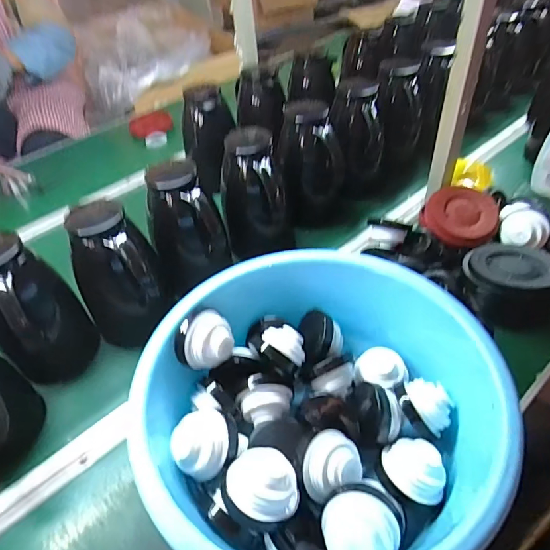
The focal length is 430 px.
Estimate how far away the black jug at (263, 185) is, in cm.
72.7
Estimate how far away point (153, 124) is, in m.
1.14
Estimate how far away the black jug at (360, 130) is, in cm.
83.5
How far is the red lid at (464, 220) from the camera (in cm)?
73.9
